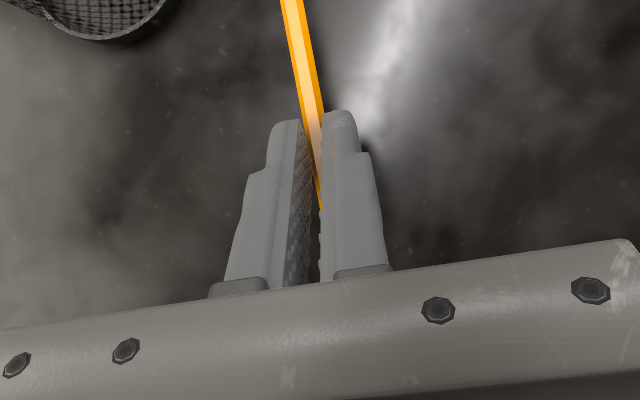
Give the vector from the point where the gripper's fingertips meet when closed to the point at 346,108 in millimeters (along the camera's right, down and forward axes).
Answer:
(13, -18, 31)

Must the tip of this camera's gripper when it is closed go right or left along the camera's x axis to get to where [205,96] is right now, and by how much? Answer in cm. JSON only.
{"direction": "left", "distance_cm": 5.2}

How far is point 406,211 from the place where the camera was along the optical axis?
7.15 inches

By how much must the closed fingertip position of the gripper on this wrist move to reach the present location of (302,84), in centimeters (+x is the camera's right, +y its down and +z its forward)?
(-0.5, -1.9, -0.1)

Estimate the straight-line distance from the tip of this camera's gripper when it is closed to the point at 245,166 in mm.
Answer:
53

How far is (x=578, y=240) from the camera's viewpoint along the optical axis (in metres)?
0.170

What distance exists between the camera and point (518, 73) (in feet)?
0.560

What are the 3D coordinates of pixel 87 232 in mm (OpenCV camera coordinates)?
(-115, 16, 210)

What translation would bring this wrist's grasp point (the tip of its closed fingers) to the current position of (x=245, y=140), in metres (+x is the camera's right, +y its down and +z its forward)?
(-0.033, -0.005, 0.040)

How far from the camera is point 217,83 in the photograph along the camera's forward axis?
0.635 feet

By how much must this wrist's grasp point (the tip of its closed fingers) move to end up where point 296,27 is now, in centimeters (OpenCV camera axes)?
(-0.7, -4.0, -0.2)

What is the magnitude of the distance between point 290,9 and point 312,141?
0.156 ft

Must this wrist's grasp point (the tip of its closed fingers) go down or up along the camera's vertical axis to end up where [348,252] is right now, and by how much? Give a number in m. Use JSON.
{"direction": "down", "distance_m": 0.033}

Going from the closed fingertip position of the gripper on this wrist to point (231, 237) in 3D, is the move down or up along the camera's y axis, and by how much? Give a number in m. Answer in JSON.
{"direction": "down", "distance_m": 0.039}

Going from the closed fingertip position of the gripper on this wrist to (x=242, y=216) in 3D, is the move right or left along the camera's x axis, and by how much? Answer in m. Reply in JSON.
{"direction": "left", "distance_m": 0.019}

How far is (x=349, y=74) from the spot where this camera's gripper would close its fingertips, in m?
0.046

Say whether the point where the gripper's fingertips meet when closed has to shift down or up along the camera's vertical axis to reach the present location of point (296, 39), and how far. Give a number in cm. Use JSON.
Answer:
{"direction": "up", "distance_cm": 3.5}

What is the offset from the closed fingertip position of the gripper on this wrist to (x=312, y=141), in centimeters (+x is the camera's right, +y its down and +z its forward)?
(-0.2, 0.1, 0.0)
